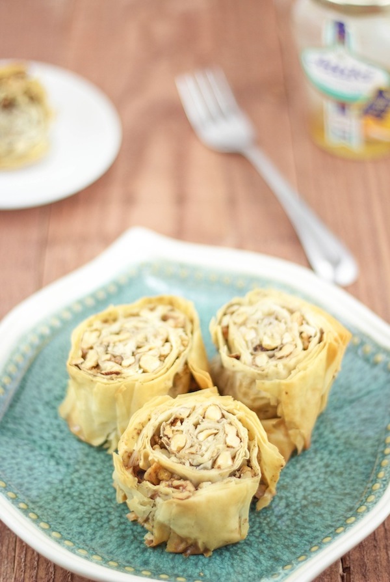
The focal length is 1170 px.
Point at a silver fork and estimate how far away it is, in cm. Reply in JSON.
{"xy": [242, 139], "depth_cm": 67.7}
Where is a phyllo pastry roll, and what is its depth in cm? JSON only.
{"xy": [277, 360], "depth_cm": 48.5}
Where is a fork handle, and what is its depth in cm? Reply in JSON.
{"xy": [307, 224], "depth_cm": 62.2}
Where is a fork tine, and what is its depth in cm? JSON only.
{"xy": [192, 99], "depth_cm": 70.0}
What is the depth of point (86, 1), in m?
0.79
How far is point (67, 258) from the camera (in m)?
0.61
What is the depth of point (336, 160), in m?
0.67
